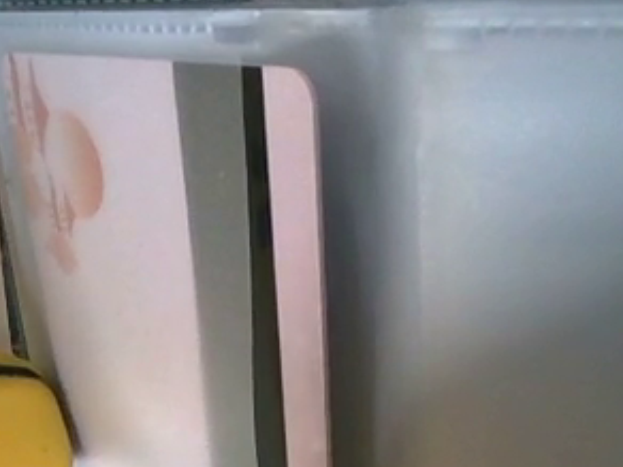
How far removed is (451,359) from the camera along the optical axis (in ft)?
0.239

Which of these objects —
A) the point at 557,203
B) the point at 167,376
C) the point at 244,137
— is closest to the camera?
the point at 557,203

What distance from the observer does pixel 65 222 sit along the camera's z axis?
117 mm

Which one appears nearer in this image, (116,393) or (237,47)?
(237,47)

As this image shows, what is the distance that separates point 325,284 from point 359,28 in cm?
2.4

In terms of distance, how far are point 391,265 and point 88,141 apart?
0.163 feet

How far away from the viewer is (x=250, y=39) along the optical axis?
8.0 cm

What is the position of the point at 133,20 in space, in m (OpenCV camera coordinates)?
(-0.019, -0.023, 0.093)

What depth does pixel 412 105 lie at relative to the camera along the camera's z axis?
0.069 m

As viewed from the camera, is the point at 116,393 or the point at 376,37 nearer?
the point at 376,37

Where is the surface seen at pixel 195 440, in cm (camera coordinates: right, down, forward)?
(-1.4, 2.5, 10.2)

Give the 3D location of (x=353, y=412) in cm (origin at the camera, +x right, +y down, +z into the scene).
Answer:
(0.4, 1.8, 8.2)

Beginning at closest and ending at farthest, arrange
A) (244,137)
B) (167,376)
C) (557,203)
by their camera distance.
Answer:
(557,203), (244,137), (167,376)

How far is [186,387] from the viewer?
10.1 centimetres

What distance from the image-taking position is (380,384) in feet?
0.260

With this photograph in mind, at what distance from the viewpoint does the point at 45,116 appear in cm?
11.4

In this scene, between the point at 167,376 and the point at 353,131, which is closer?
the point at 353,131

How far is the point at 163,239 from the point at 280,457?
29mm

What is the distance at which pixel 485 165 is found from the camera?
0.065 meters

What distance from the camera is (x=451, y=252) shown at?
0.228ft

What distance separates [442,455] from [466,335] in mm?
13
